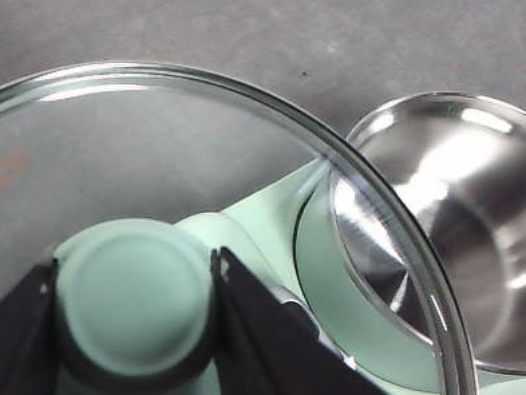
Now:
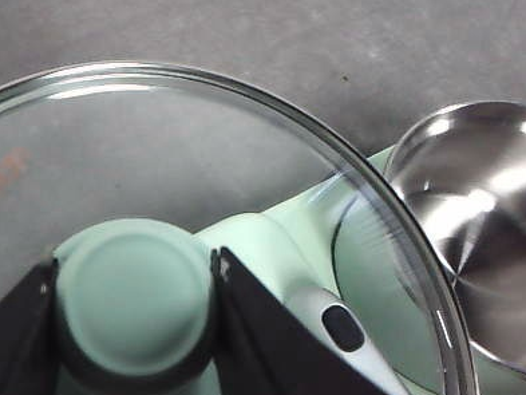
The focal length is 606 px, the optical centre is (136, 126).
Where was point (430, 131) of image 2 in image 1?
[378, 125]
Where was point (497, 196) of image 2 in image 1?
[449, 184]
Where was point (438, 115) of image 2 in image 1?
[384, 109]
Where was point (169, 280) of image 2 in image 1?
moved
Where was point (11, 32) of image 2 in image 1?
out of view
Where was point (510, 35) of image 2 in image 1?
[466, 25]
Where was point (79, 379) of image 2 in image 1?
on the gripper
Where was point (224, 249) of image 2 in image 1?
on the gripper
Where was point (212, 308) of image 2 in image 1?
on the gripper
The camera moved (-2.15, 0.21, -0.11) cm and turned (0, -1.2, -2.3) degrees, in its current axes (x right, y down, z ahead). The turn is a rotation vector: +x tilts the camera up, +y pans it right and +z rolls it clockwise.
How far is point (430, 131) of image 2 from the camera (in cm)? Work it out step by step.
Same point in image 1: (378, 125)
Lens distortion: small
With the camera's turn undone = (378, 125) rotated by (0, 1.2, 2.3) degrees = (393, 135)
Shift in x = 393 − 430 = -37 px
Pixels from centre = 393 − 136 = 257 px
Depth = (focal length × move right − pixels from centre × move ahead) / shift = (606 × (-2.15) − 257 × (-0.11)) / (-37) = (-1302.9 − (-28.27)) / (-37) = -1274.63 / (-37) = 34.4 cm
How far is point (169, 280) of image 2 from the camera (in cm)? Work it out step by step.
Same point in image 1: it moved, so can't triangulate
Depth by eye ≈ 10.9 cm
